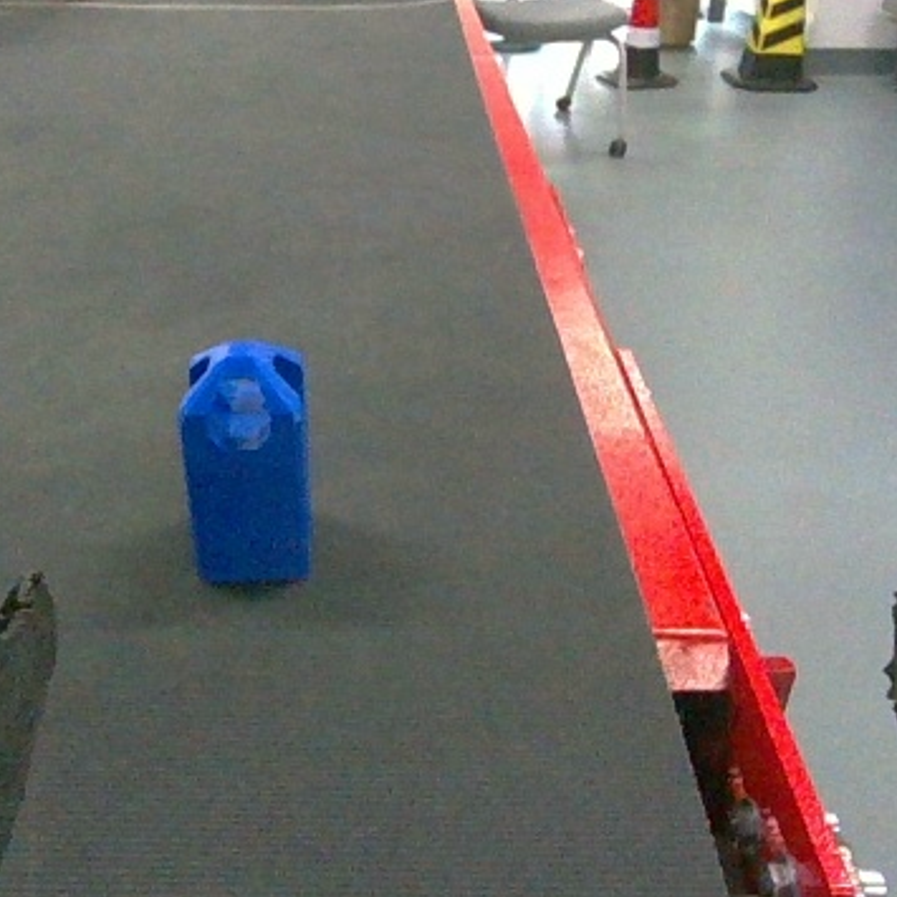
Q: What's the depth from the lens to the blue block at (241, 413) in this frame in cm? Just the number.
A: 37.5
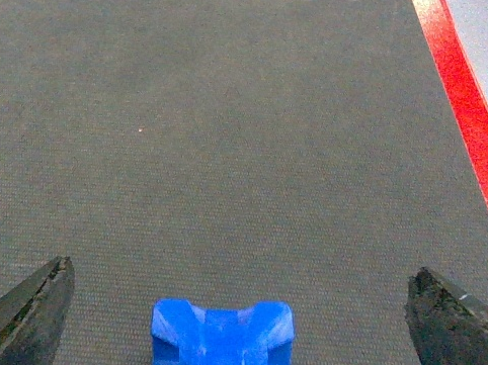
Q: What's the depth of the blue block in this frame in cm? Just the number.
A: 11.3
